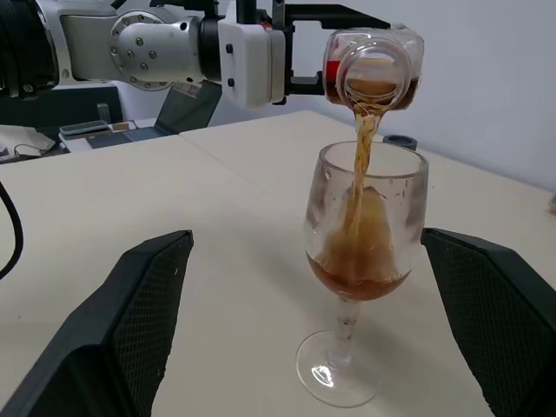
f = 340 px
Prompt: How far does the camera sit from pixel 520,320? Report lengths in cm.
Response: around 6.4 cm

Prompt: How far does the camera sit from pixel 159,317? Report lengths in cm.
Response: around 7.5 cm

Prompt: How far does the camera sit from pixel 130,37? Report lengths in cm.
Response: around 24.4 cm

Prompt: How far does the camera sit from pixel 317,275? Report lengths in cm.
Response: around 21.8 cm

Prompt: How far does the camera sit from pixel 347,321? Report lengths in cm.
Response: around 26.0 cm

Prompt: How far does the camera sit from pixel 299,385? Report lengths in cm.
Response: around 24.8 cm

